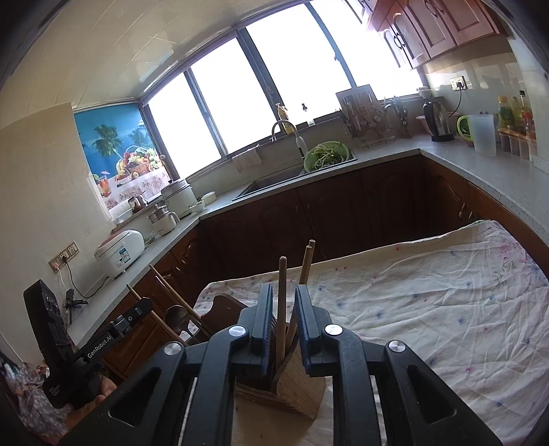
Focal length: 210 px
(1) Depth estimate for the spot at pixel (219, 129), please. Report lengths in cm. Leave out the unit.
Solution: 179.1
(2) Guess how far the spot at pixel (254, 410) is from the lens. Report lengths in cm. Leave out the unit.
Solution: 23.1
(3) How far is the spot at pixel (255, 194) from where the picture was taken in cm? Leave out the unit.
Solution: 122.9
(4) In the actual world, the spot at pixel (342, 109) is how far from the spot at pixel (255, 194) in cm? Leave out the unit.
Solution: 81.7
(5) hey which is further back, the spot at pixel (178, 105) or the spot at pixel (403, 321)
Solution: spot at pixel (178, 105)
